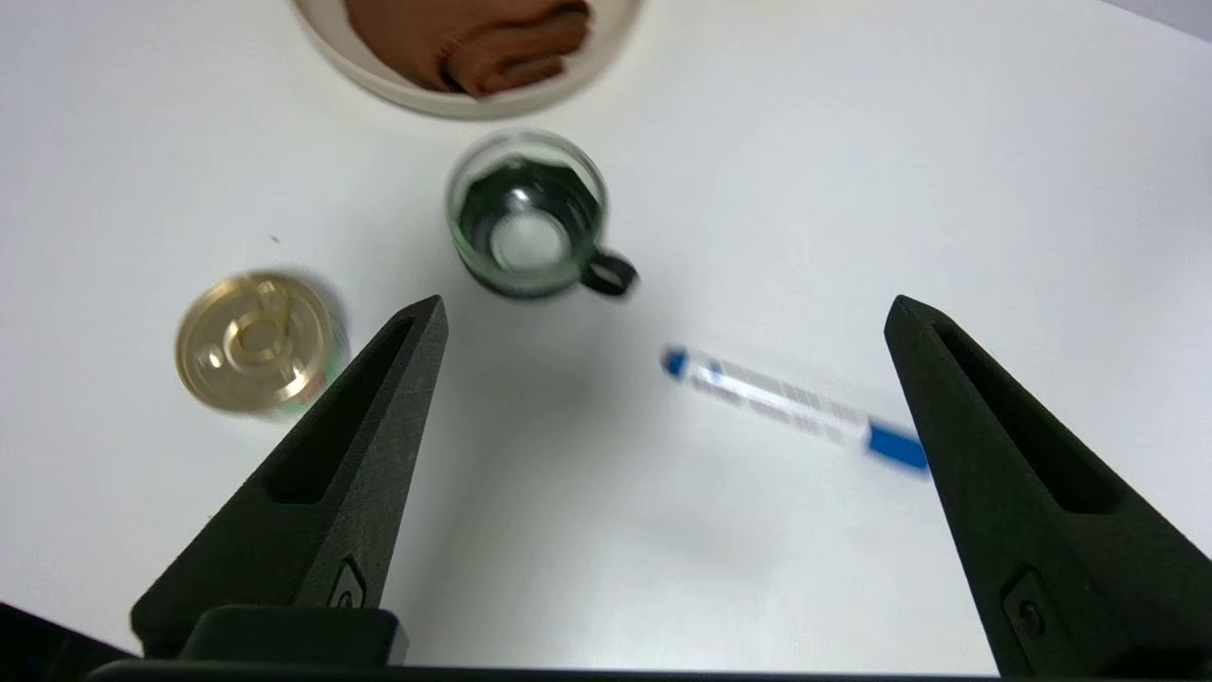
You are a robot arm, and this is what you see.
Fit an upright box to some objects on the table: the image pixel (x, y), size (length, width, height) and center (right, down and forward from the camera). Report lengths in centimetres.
1. glass cup: [526, 210], [8.3, 8.2, 4.6], [-3.7, -5.9, 32.3] cm

